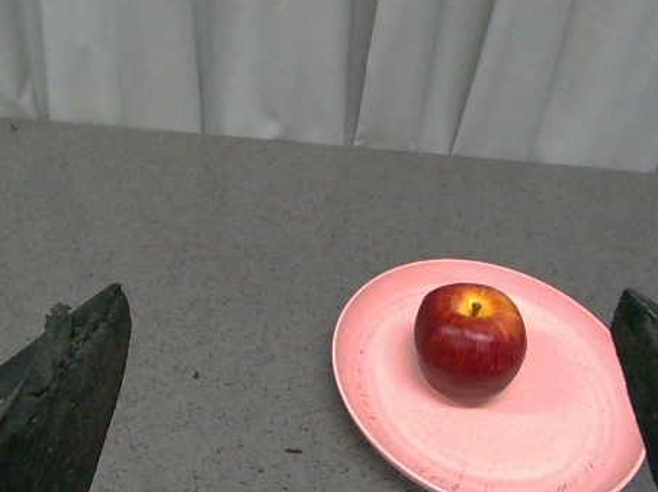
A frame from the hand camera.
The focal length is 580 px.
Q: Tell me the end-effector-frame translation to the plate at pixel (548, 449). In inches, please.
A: 5.9 in right, 10.9 in down, 7.0 in forward
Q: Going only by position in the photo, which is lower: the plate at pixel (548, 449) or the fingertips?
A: the plate at pixel (548, 449)
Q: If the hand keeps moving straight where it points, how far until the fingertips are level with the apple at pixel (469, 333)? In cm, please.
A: 21.1 cm
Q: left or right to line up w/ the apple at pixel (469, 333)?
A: right
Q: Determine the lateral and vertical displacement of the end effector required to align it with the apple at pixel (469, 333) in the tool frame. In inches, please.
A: 3.7 in right, 8.0 in down
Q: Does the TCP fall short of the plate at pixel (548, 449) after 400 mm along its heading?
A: no
